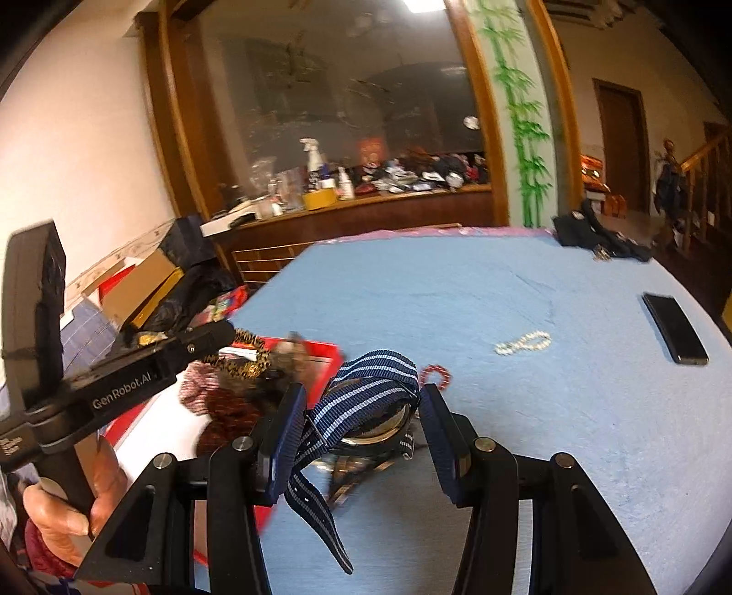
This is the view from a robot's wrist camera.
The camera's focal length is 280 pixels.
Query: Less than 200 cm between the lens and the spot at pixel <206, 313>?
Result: Yes.
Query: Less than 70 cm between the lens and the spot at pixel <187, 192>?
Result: No.
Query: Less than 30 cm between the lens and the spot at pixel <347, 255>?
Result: No.
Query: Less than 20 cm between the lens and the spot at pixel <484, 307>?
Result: No.
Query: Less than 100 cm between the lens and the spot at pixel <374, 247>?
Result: Yes.
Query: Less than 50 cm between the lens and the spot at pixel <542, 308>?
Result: Yes.
